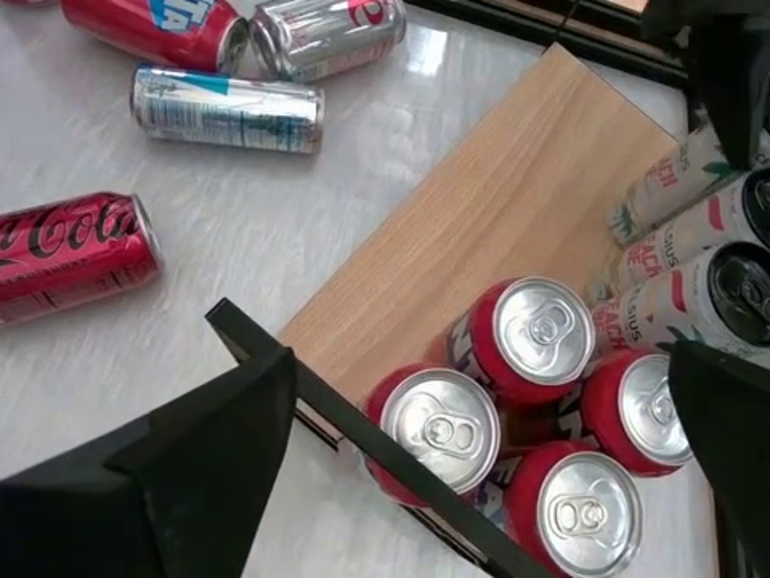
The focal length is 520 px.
estimated depth of the red can at column 23, row 264: 29.5 centimetres
the silver can at column 194, row 106 width estimate: 4.6 centimetres
physical length of the silver can at column 194, row 106: 13.2 centimetres
closest between the silver can at column 194, row 106 and the Diet Coke can at column 429, row 407: the Diet Coke can
